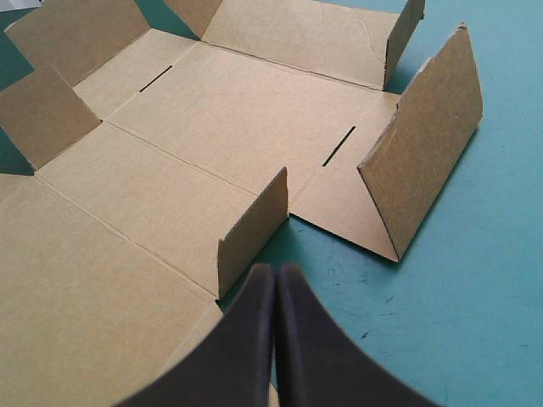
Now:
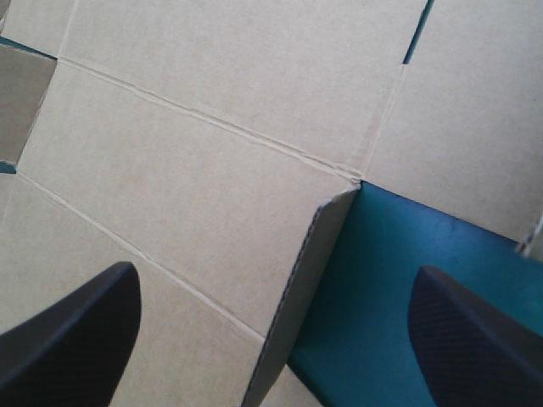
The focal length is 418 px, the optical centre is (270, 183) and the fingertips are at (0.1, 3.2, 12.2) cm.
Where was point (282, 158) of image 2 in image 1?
[246, 197]
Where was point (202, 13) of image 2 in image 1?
[217, 123]
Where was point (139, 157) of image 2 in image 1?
[146, 183]
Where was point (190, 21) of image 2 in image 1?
[208, 124]
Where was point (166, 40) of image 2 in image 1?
[189, 129]
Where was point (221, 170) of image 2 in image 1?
[204, 198]
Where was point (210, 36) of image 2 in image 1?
[219, 134]
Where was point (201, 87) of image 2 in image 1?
[204, 156]
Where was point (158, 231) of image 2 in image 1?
[144, 225]
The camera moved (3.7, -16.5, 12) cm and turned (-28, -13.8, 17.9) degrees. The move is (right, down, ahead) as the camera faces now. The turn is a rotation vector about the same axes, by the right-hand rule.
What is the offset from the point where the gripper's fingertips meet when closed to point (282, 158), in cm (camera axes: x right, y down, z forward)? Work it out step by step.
In image 1: (246, 197)
Lens distortion: small
With the camera's turn undone = (246, 197) rotated by (28, 13.8, -17.9) degrees = (322, -30)
Disparity in y = -30 − 158 = -188 px
Pixels from centre = -30 − 183 = -213 px
Depth = (focal length × move down − pixels from centre × move ahead) / disparity = (418 × (-16.5) − (-213) × 12) / (-188) = (-6897 − (-2556)) / (-188) = -4341 / (-188) = 23.1 cm
Right of the camera = (x − centre x) × depth / focal length = (282 − 270) × 23.1 / 418 = 0.7 cm
Down from the camera = (y − centre y) × depth / focal length = (158 − 183) × 23.1 / 418 = -1.4 cm
From the fingertips = (right, down, depth) − fingertips = (0.7, -1.4, 23.1) − (0.1, 3.2, 12.2) = (0.6, -4.6, 10.9) cm
Is that point where the fingertips would close? no
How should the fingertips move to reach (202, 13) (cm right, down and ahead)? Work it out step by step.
In image 1: (217, 123)
Lens distortion: small
With the camera's turn undone = (217, 123) rotated by (28, 13.8, -17.9) degrees = (262, -110)
Disparity in y = -110 − 13 = -123 px
Pixels from centre = -110 − 183 = -293 px
Depth = (focal length × move down − pixels from centre × move ahead) / disparity = (418 × (-16.5) − (-293) × 12) / (-123) = (-6897 − (-3516)) / (-123) = -3381 / (-123) = 27.5 cm
Right of the camera = (x − centre x) × depth / focal length = (202 − 270) × 27.5 / 418 = -4.5 cm
Down from the camera = (y − centre y) × depth / focal length = (13 − 183) × 27.5 / 418 = -11.2 cm
From the fingertips = (right, down, depth) − fingertips = (-4.5, -11.2, 27.5) − (0.1, 3.2, 12.2) = (-4.6, -14.4, 15.3) cm
Is that point where the fingertips would close? no
